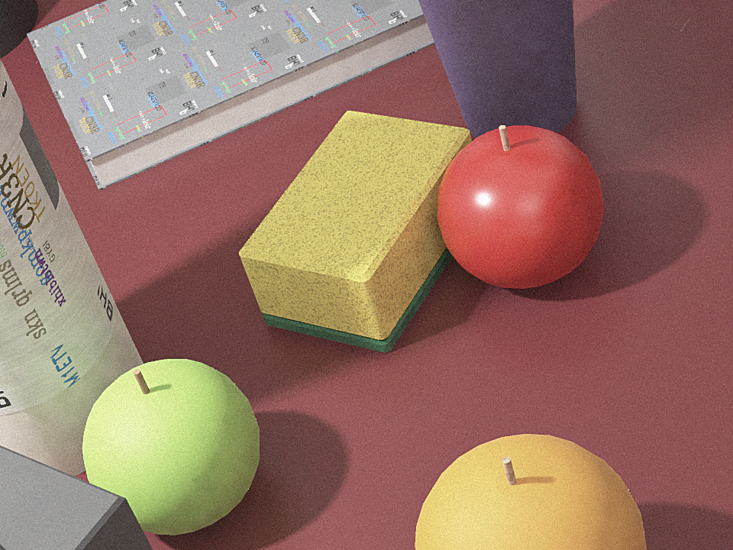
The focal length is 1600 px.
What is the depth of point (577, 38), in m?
0.724
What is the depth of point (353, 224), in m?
0.602
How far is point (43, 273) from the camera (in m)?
0.547
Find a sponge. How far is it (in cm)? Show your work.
Location: (356, 232)
Opposite edges: (275, 205), (445, 245)
Apparent size = sqrt((445 - 275)**2 + (245 - 205)**2) = 175 px
Real size ~ 6.8 cm
Depth = focal length * real size / apparent size = 1600 * 6.8 / 175 = 62.2 cm
